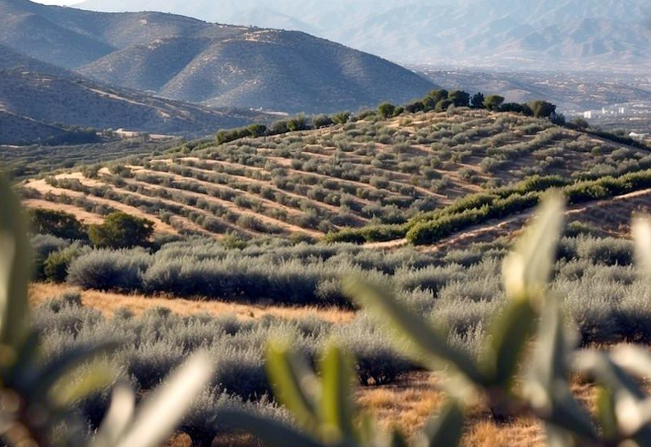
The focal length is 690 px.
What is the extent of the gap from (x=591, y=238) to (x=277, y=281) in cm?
677

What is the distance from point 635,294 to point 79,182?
25458 millimetres

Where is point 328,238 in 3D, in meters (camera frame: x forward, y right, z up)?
(19.78, 0.11, -0.43)

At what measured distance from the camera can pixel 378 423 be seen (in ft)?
17.8

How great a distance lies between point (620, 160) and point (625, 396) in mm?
32122

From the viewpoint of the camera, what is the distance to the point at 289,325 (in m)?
8.12

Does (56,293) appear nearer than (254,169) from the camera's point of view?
Yes

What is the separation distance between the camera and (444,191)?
87.3ft

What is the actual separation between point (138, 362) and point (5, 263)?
6197 mm

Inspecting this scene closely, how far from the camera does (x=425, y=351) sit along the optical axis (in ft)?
2.20

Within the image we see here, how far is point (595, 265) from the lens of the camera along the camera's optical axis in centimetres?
1225

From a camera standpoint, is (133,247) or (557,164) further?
(557,164)

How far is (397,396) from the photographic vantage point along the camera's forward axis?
6.37m

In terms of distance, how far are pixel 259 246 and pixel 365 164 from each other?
11962 millimetres

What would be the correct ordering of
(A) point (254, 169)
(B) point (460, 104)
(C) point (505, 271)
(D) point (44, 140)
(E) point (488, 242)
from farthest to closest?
(D) point (44, 140)
(B) point (460, 104)
(A) point (254, 169)
(E) point (488, 242)
(C) point (505, 271)

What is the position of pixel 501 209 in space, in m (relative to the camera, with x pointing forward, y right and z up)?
(19.26, 4.97, 0.38)

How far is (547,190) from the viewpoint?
21.8 metres

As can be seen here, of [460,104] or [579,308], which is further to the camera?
[460,104]

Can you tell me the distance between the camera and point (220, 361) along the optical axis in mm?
6371

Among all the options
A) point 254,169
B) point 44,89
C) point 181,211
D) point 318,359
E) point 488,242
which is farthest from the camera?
point 44,89

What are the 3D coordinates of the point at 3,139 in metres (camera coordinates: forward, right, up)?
(63.05, -28.44, 7.51)

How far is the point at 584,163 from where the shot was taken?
29880 millimetres

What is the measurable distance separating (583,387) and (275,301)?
6.32 meters
